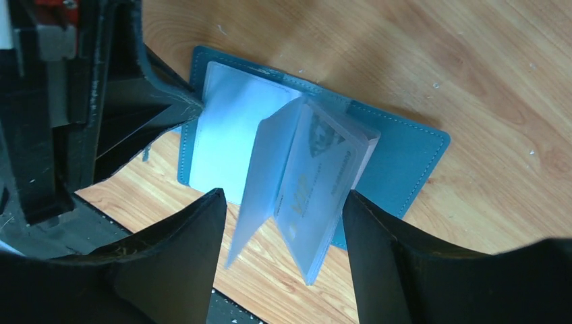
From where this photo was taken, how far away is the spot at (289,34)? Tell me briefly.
Maybe 0.163 meters.
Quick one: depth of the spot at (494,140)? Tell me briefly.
Estimated at 0.166 meters.
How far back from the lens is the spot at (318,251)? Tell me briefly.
0.152 meters, roughly.
